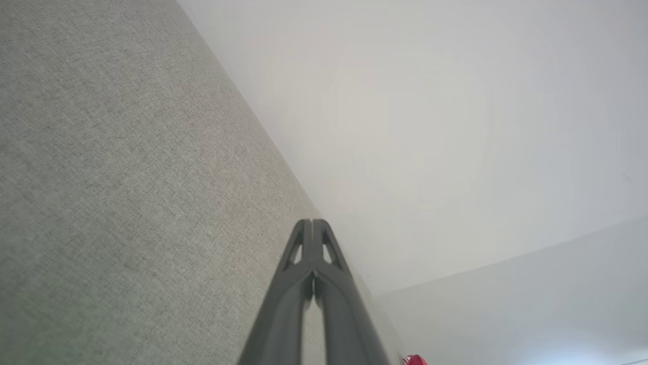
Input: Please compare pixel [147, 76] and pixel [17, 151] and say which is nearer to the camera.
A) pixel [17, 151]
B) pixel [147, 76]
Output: A
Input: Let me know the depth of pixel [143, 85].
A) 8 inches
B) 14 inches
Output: A
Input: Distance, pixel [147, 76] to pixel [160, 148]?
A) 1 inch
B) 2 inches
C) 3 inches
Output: C
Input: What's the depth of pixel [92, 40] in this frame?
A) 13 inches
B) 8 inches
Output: B
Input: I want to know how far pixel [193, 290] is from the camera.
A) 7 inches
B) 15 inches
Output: A
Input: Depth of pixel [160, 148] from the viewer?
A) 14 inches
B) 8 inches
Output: B
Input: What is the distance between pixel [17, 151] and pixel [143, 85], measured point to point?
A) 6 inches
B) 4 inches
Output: B
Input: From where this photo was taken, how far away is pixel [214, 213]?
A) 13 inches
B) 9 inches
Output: B
